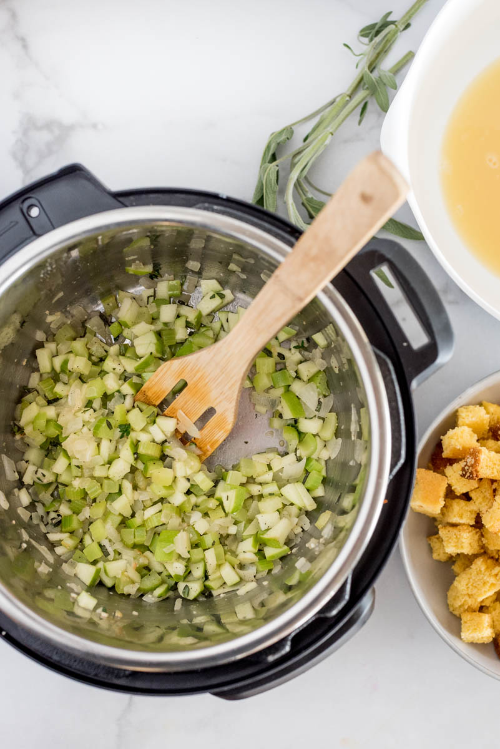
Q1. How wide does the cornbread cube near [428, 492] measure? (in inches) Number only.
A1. 0.8

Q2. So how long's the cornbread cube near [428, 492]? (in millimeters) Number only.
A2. 28

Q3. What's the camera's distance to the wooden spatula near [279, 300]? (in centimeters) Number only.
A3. 50.9

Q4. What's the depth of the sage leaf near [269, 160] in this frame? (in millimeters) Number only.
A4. 613

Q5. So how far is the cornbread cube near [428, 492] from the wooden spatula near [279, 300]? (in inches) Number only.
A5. 6.8

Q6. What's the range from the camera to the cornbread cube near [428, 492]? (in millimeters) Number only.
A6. 591

